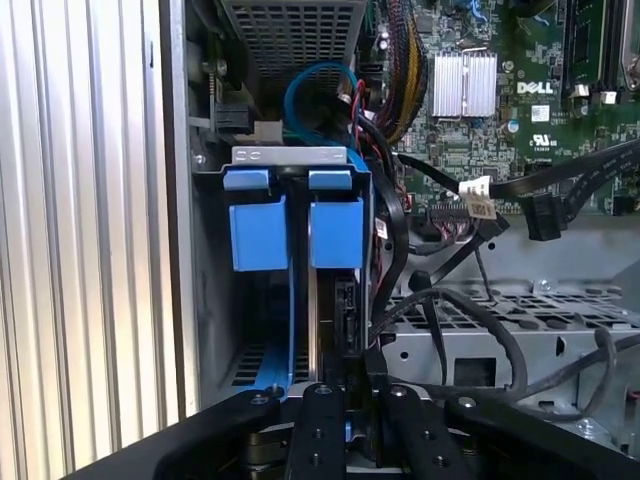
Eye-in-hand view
Determine the distance from the disk at x=313, y=299 to the perforated metal cage at x=558, y=310. In cm, please.
Roughly 19.1 cm.
Camera-to-disk at x=313, y=299 range, in cm?
The camera is 16.6 cm from the disk at x=313, y=299.
What's the distance from my viewpoint to the spot at pixel x=37, y=416, in cm?
It's about 31.9 cm away.
How far off is the perforated metal cage at x=558, y=310 from whoever took this picture, in cm?
Somewhere near 26.3 cm.
Who's closer to the camera, the spot at pixel x=371, y=210 or the spot at pixel x=82, y=123?
The spot at pixel x=371, y=210 is closer.
